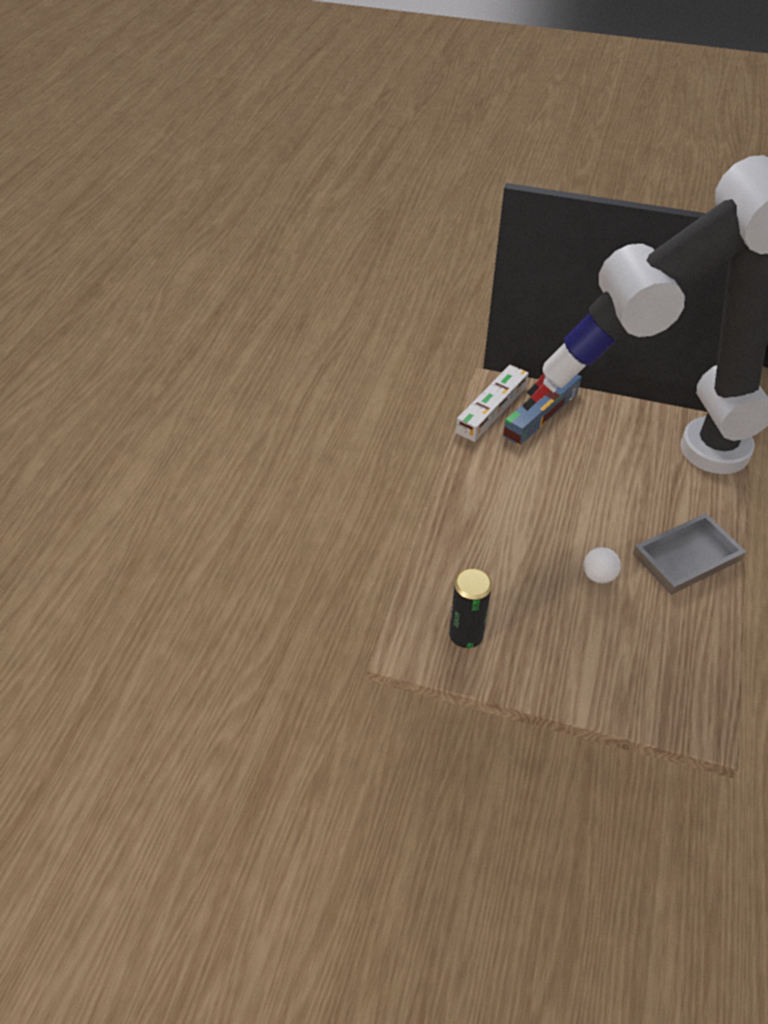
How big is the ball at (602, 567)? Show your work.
Physical size ≈ 5.5 cm
Opposite edges: (602, 547), (602, 582)
Size in the image = 582 - 547 = 35 px
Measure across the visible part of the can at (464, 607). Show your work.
Physical size ≈ 5.0 cm
Opposite edges: (452, 606), (487, 610)
Size in the image = √((487 - 452)² + (610 - 606)²) = 35 px
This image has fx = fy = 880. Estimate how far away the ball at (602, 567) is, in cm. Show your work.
Distance = focal length · physical size / size in the image = 880 · 5.5 / 35 = 138.3 cm
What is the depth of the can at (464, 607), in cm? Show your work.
Distance = focal length · physical size / size in the image = 880 · 5.0 / 35 = 125.7 cm
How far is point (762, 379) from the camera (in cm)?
299.7
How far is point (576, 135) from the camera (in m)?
4.193
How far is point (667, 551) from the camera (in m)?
1.439
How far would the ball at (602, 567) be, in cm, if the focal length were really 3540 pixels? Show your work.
Distance = focal length · physical size / size in the image = 3540 · 5.5 / 35 = 556.3 cm
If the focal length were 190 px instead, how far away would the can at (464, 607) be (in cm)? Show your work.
Distance = focal length · physical size / size in the image = 190 · 5.0 / 35 = 27.1 cm
